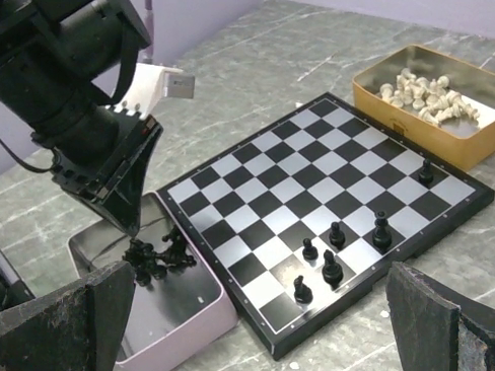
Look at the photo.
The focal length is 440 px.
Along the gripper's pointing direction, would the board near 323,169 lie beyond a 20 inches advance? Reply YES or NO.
NO
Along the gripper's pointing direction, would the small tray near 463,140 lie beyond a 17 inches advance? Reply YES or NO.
NO
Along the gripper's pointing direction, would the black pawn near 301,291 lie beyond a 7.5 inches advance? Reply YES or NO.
NO
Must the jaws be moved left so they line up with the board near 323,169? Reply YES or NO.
NO
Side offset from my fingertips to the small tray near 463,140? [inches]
right: 8.0 inches
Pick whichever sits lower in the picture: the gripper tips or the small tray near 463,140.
the gripper tips
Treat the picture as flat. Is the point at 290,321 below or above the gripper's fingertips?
below
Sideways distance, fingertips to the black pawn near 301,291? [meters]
right: 0.029 meters
